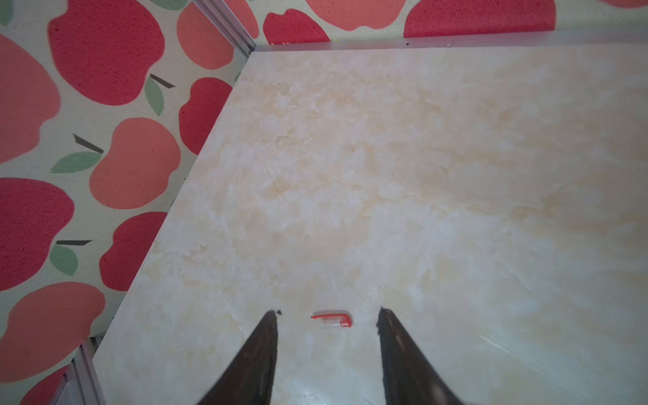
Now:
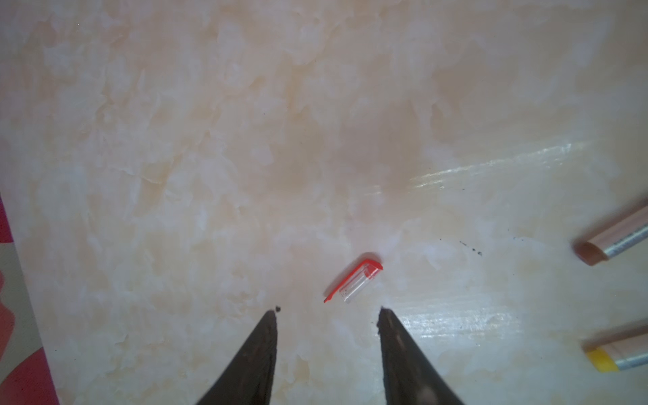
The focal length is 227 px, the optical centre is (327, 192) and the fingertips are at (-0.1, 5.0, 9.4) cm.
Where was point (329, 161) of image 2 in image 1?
[362, 250]
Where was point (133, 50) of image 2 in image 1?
[314, 126]
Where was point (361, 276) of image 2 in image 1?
[337, 321]
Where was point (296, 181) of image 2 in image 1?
[340, 246]
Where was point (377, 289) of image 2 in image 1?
[340, 336]
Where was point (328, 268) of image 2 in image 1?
[324, 302]
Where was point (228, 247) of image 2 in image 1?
[287, 247]
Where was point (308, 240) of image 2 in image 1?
[326, 279]
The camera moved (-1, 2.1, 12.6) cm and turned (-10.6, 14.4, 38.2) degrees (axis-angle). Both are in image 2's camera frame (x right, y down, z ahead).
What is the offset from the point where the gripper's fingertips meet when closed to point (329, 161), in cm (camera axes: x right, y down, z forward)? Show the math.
Match in image 1: (362, 250)
Lens distortion: small, but non-square pixels can throw off triangulation
Depth ≈ 16.5 cm
Right of the camera ≈ 0.1 cm
Down from the camera ≈ -2.1 cm
From the fingertips = (right, down, depth) − fingertips = (0.1, -2.1, 16.5) − (-0.1, 5.0, 9.4) = (0.2, -7.1, 7.1) cm
Between the fingers? no
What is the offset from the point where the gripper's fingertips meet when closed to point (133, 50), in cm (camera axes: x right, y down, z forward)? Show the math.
Match in image 1: (314, 126)
Lens distortion: small
Corrected for the turn = (314, 126) rotated by (10.6, -14.4, -38.2) degrees = (196, 120)
Parallax in y = 120 − 50 = 70 px
Pixels from centre = 120 − 192 = -72 px
Depth = (focal length × move down − pixels from centre × move ahead) / parallax = (227 × 2.1 − (-72) × 12.6) / 70 = (476.7 − (-907.2)) / 70 = 1383.9 / 70 = 19.8 cm
Right of the camera ≈ -17.0 cm
Down from the camera ≈ -11.6 cm
From the fingertips = (right, down, depth) − fingertips = (-17.0, -11.6, 19.8) − (-0.1, 5.0, 9.4) = (-16.9, -16.6, 10.4) cm
Between the fingers? no
